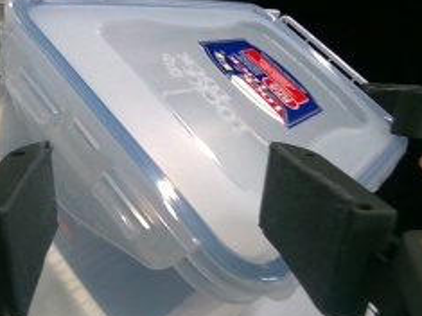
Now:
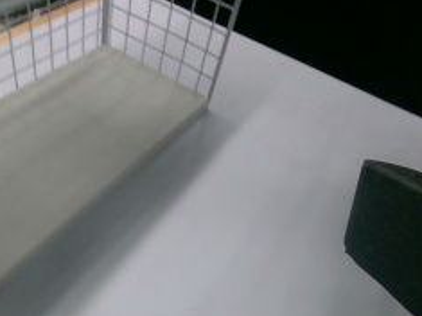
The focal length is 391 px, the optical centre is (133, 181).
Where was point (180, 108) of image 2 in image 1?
hidden
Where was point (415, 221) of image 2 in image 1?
on the gripper
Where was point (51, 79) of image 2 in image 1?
hidden
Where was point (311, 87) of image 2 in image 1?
hidden
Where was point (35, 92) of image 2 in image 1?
hidden
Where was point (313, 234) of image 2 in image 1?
out of view
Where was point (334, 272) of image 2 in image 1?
out of view
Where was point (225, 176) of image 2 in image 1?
out of view
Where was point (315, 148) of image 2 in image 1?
out of view
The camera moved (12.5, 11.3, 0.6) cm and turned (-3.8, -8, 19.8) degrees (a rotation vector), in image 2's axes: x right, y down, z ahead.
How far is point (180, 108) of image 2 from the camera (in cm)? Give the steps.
Same point in image 1: hidden, so can't triangulate
Depth: about 40.8 cm
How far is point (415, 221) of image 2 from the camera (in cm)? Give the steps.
Same point in image 1: it moves with the camera, so can't triangulate
Depth: about 7.4 cm
